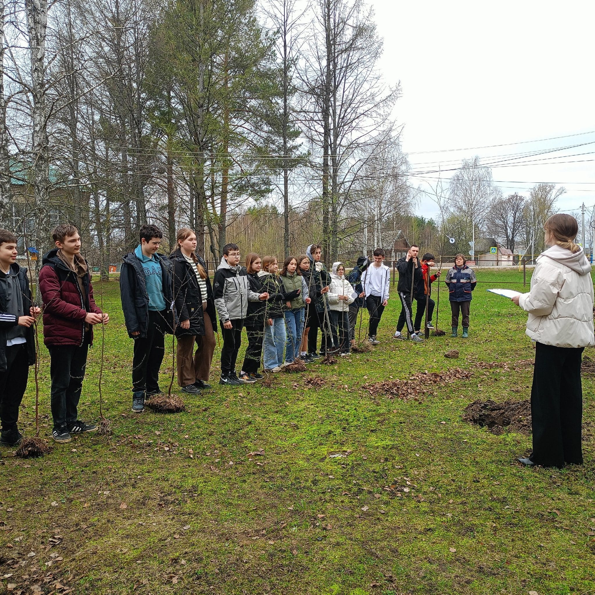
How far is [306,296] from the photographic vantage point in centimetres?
807

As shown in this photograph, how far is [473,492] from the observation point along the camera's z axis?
3.64m

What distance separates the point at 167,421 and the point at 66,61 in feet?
51.6

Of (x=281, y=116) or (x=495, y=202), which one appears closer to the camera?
(x=281, y=116)

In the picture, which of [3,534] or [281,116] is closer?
[3,534]

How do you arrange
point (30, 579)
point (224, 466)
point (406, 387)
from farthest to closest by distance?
point (406, 387)
point (224, 466)
point (30, 579)

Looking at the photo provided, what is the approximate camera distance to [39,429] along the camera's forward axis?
16.6ft

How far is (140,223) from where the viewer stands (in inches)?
781

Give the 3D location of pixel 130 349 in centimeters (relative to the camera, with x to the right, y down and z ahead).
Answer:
(-339, 105, 988)

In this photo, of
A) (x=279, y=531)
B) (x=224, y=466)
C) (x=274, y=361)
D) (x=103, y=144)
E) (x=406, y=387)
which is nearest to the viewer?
(x=279, y=531)

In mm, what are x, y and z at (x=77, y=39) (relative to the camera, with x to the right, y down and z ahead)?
(-4781, -5594, 10547)

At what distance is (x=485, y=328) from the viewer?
11945mm

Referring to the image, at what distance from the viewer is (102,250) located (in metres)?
19.0

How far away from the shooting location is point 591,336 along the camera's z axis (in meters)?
3.67

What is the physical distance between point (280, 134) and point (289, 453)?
61.4ft

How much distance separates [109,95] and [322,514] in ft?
69.1

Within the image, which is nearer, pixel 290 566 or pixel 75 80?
pixel 290 566

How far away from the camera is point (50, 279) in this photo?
4453 millimetres

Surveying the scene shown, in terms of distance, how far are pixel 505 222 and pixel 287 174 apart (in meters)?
61.6

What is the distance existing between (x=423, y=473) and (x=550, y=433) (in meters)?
1.05

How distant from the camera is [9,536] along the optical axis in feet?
10.1

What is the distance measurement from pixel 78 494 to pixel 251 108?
1928cm

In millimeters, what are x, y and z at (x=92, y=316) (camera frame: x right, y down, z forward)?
(-1906, 174, 4520)
